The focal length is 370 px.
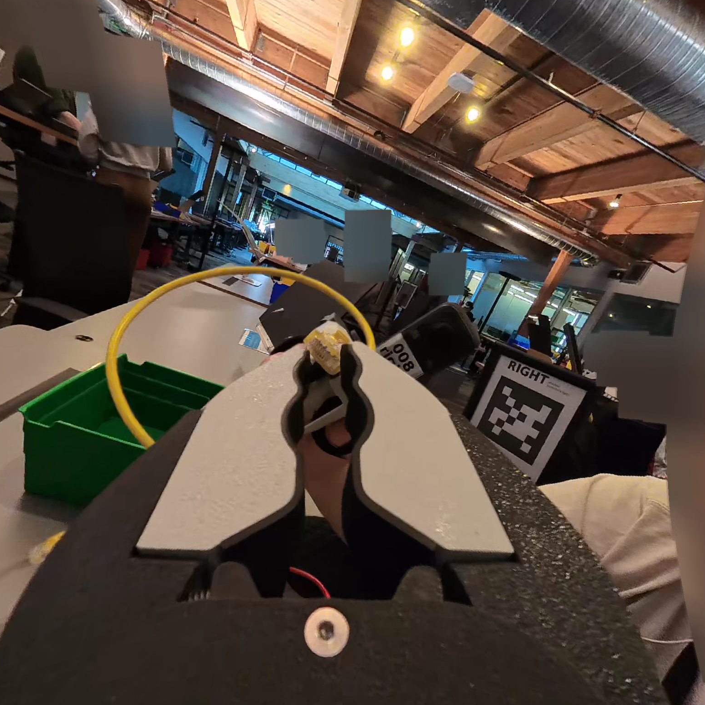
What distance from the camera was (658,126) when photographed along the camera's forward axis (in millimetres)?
3776

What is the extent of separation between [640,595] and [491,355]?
612 millimetres

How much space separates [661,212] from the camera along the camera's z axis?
5395 mm

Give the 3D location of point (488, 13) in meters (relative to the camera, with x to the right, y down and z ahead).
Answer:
(1.034, -2.581, 3.084)

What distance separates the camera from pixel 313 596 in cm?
38.0

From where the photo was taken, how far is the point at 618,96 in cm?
340.8

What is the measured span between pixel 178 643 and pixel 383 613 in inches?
1.08

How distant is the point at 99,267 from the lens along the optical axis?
4.436 ft

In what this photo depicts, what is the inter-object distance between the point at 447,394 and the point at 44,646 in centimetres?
487.6

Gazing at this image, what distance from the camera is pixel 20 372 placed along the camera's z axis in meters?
0.550

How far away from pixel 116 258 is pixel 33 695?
5.625ft

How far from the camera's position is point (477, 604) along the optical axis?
55mm

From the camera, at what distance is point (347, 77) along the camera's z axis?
5251 mm

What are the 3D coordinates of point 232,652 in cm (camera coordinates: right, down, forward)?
(-1.5, 3.9, 4.4)

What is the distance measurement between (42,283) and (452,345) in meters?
1.376

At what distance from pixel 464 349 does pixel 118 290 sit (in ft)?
5.181

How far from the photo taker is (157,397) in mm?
543

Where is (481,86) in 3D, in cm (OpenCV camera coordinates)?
(140.2, -288.3, 434.5)
